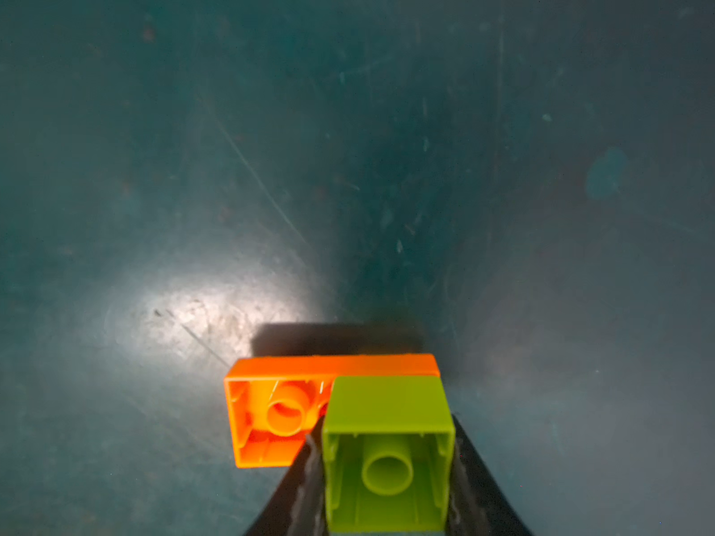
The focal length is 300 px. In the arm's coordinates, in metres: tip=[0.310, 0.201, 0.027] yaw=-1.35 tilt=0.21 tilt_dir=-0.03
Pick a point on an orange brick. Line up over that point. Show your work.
Orange brick: at (277, 413)
Spot straight below the gripper: (382, 433)
Offset right in the picture ≈ -0.034 m
Offset up in the picture ≈ 0.002 m
Picture right, in the arm's axes = (cos(yaw), sin(yaw)) = (cos(-1.35), sin(-1.35)) = (0.219, -0.976)
Picture up, in the arm's axes = (-sin(yaw), cos(yaw)) = (0.976, 0.219)
Move = offset right × picture right + offset up × picture up = -0.034 × (0.219, -0.976) + 0.002 × (0.976, 0.219) = (-0.005, 0.034) m
New position = tip + move = (0.310, 0.201) + (-0.005, 0.034) = (0.305, 0.235) m
Length of the move = √((-0.005)² + 0.034²) = 0.034 m
Lined up before moving (within 0.02 m)? 0.034 ≥ 0.02, so no
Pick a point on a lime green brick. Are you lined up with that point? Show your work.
Lime green brick: at (387, 403)
Spot straight below the gripper: (382, 433)
Offset right in the picture ≈ 0.000 m
Offset up in the picture ≈ 0.018 m
Picture right, in the arm's axes = (cos(yaw), sin(yaw)) = (cos(-1.35), sin(-1.35)) = (0.219, -0.976)
Picture up, in the arm's axes = (-sin(yaw), cos(yaw)) = (0.976, 0.219)
Move = offset right × picture right + offset up × picture up = 0.000 × (0.219, -0.976) + 0.018 × (0.976, 0.219) = (0.018, 0.004) m
New position = tip + move = (0.310, 0.201) + (0.018, 0.004) = (0.328, 0.205) m
Length of the move = √(0.018² + 0.004²) = 0.018 m
Lined up (within 0.02 m)? 0.018 < 0.02, so yes
